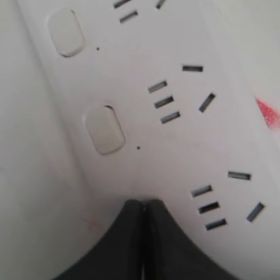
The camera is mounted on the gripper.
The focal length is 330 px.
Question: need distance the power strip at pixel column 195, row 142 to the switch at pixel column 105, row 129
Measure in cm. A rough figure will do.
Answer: 4 cm

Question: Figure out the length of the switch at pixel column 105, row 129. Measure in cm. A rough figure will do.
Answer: 2 cm

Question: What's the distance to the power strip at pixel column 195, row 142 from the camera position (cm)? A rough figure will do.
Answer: 13 cm

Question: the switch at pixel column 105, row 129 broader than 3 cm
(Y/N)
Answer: N

